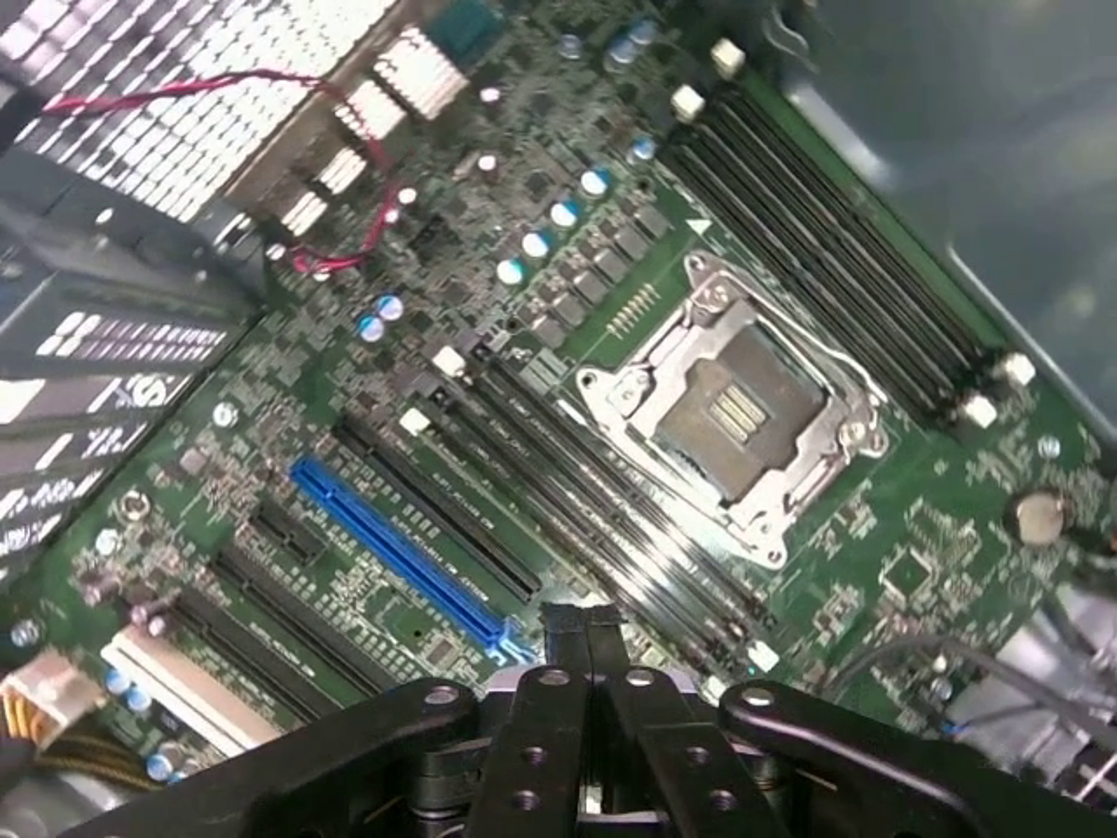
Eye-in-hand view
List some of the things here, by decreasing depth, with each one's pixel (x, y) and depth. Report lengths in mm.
1. black RAM slot: [700, 639], 251 mm
2. black PCIe slot: [470, 440], 239 mm
3. green computer motherboard: [552, 229], 236 mm
4. black PCIe slot: [688, 166], 235 mm
5. black PCIe slot: [418, 489], 234 mm
6. blue capacitor: [135, 699], 229 mm
7. blue PCIe slot: [323, 487], 228 mm
8. blue capacitor: [116, 681], 228 mm
9. black PCIe slot: [269, 519], 226 mm
10. black PCIe slot: [194, 611], 226 mm
11. blue capacitor: [390, 308], 226 mm
12. black PCIe slot: [231, 564], 226 mm
13. blue capacitor: [370, 329], 226 mm
14. white connector: [173, 680], 224 mm
15. black cable: [1067, 709], 217 mm
16. white connector: [51, 683], 216 mm

